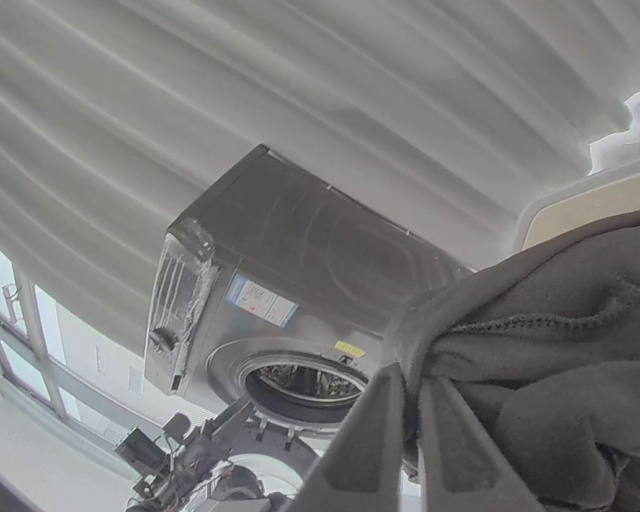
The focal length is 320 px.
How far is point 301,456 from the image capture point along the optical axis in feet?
2.676

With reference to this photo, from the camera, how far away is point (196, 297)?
558 mm

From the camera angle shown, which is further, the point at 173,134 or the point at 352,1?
the point at 173,134

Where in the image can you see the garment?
(609, 342)

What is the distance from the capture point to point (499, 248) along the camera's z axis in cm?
90.5

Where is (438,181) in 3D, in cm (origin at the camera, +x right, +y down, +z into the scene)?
(32.5, -20.4, 83.3)

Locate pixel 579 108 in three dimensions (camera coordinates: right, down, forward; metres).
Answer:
(0.684, -0.383, 0.614)

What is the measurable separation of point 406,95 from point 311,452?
3.196 feet

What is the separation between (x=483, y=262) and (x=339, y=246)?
0.498 metres

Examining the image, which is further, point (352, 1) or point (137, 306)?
point (137, 306)

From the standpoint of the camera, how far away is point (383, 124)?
0.719m

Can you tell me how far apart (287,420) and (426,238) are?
0.619 metres

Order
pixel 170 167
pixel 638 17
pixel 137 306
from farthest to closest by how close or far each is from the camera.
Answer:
pixel 137 306 → pixel 170 167 → pixel 638 17

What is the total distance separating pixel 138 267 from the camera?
3.890 ft

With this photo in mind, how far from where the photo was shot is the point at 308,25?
2.235ft

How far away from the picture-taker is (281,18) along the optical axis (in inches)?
26.35

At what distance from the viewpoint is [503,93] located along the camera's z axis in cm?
61.5

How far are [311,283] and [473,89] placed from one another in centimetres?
59.3
